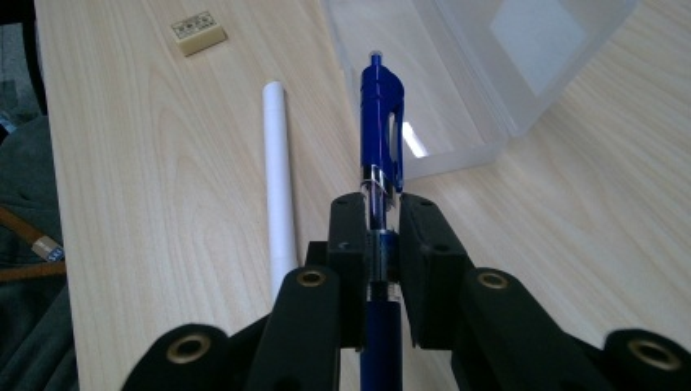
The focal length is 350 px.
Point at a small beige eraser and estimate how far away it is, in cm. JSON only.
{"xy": [198, 31], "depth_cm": 24.1}
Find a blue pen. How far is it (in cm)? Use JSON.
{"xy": [382, 87], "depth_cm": 11.5}
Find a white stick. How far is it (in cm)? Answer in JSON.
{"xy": [279, 197], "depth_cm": 17.9}
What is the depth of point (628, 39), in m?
0.236
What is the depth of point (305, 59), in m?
0.241
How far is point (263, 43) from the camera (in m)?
0.251
